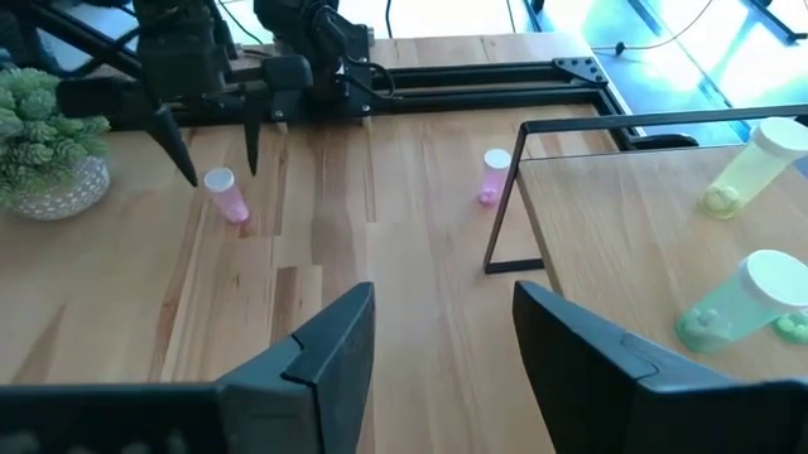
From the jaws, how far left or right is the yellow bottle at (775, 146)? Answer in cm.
Lining my fingers up with the yellow bottle at (775, 146) takes a sideways move of 18 centimeters to the right.

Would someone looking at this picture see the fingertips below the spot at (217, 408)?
No.

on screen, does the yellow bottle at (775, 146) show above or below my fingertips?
In the photo, the yellow bottle at (775, 146) is above the fingertips.

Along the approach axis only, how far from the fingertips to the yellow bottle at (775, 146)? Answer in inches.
Counting only the direction the gripper points, the yellow bottle at (775, 146) is ahead of the jaw tips by 5 inches.

